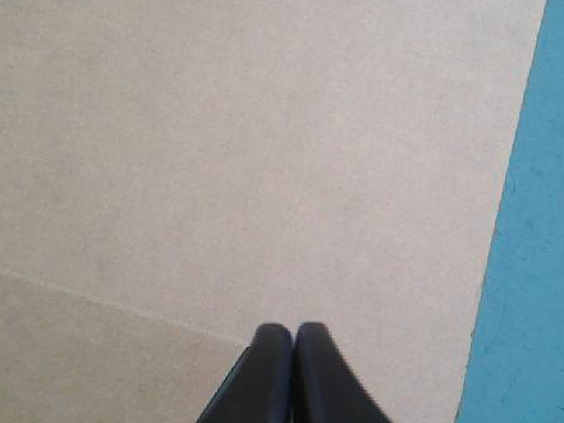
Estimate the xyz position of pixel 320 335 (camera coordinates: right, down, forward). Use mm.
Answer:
(7, 22, 113)

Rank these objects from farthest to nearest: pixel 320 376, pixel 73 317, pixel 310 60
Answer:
pixel 310 60 → pixel 73 317 → pixel 320 376

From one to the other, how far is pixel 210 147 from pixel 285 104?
4.6cm

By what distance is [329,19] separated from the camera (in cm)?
34.0

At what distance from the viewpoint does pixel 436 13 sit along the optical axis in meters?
0.346

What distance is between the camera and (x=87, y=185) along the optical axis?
0.307 m

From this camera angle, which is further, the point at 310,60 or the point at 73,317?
the point at 310,60

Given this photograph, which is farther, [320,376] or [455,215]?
[455,215]

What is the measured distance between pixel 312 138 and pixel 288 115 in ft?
0.057

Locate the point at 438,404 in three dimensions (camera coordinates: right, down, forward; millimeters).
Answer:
(73, 90, 297)

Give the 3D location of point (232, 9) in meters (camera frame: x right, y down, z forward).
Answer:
(-0.027, -0.108, 0.336)

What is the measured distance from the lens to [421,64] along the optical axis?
338 mm

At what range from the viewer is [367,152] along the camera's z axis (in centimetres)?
32.4

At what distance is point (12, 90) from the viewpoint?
31.5 cm

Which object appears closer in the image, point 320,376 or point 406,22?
point 320,376

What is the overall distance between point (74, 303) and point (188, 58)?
135 mm

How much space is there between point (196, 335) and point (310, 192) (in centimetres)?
8.9

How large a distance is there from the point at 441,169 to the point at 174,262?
0.143m

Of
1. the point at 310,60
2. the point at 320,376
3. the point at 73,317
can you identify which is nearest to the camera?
the point at 320,376

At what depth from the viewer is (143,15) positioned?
331 mm

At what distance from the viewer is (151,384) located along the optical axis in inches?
11.32

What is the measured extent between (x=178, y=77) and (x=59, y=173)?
3.00 inches

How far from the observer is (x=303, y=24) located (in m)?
0.338
